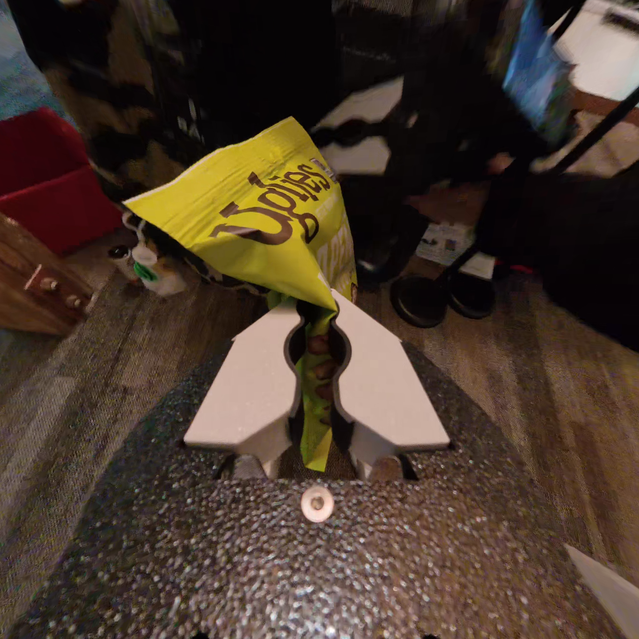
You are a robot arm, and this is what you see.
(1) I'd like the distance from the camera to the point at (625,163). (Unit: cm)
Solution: 186 centimetres.
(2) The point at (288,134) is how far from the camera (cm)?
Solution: 14 centimetres.
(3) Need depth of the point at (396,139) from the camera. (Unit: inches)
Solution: 8 inches.
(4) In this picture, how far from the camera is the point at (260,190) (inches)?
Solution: 4 inches.
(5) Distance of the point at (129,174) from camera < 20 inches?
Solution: Yes.
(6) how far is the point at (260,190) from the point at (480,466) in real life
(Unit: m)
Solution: 0.12 metres.
